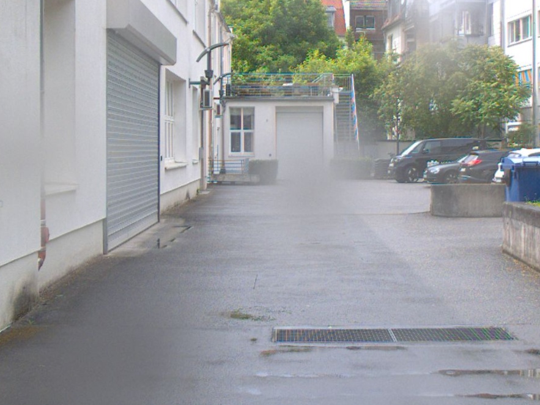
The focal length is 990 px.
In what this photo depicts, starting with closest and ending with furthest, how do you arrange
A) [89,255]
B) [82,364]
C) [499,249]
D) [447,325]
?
1. [82,364]
2. [447,325]
3. [89,255]
4. [499,249]

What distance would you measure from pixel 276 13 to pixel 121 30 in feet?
214

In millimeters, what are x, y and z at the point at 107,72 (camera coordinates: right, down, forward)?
(-2381, -1819, 14502)

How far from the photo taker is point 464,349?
27.5 ft

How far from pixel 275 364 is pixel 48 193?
16.2 ft

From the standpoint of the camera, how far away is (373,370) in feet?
24.8

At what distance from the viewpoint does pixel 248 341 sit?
8675 millimetres

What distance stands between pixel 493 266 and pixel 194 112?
18239mm

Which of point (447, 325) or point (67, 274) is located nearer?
point (447, 325)

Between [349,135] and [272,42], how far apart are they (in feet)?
73.1

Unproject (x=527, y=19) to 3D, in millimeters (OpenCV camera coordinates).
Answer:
(15195, -10284, 57463)

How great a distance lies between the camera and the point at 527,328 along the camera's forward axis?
9.10 m

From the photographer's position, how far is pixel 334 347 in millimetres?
8542

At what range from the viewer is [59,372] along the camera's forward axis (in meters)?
7.52

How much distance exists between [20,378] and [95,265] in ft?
21.0

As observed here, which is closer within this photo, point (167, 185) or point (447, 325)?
point (447, 325)

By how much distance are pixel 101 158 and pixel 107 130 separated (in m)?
0.63

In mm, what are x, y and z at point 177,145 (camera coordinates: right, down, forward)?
(-2492, -1480, 26724)

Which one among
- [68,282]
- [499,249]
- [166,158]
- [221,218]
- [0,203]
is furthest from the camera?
[166,158]

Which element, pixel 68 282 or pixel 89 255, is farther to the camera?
pixel 89 255

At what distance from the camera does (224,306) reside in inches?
409

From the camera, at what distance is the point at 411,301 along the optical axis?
10.5 metres

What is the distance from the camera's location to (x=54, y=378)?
7.22 m
